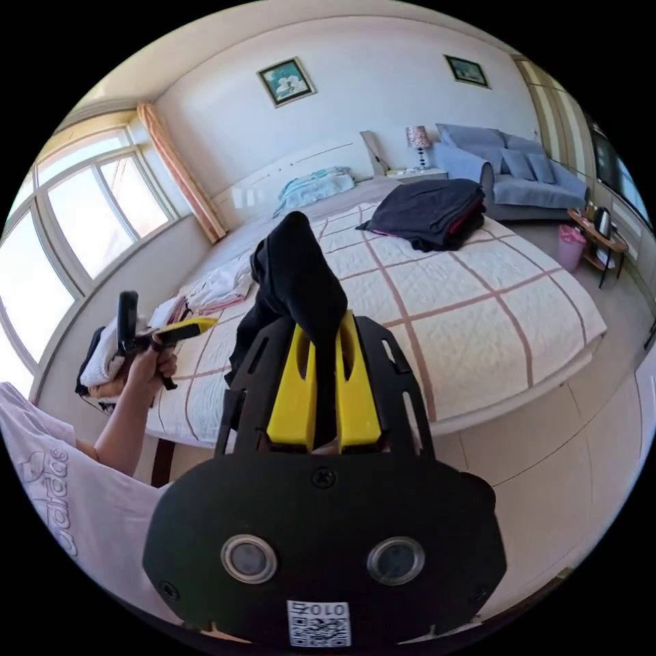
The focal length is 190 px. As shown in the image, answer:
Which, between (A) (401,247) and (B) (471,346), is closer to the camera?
(B) (471,346)

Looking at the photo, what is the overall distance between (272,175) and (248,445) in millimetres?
2591

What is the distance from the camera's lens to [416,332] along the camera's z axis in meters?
0.320

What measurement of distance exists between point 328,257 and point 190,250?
1902 mm

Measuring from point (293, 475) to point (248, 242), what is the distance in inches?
62.05

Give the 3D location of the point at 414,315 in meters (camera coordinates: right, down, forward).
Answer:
(0.165, -0.036, 0.343)

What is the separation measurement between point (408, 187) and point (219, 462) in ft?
2.780

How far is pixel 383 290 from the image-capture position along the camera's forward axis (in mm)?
423

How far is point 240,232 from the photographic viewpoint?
1.783 metres

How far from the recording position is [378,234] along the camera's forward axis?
2.046ft

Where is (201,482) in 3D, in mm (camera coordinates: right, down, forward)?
(-38, 44, 39)

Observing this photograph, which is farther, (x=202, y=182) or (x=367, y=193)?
(x=202, y=182)

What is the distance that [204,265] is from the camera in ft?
4.823

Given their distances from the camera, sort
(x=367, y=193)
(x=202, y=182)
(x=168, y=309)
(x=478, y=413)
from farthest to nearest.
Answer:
(x=202, y=182)
(x=367, y=193)
(x=168, y=309)
(x=478, y=413)

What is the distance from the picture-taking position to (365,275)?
484 mm

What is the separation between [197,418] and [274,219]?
1758 millimetres

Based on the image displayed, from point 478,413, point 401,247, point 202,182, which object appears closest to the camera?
point 478,413

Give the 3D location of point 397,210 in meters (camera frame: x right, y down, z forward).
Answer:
(0.232, -0.412, 0.538)

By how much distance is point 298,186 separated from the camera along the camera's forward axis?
1.536 m

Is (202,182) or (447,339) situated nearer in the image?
(447,339)

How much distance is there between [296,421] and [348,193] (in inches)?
68.60

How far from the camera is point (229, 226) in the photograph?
2104mm

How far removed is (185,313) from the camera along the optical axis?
0.767 meters
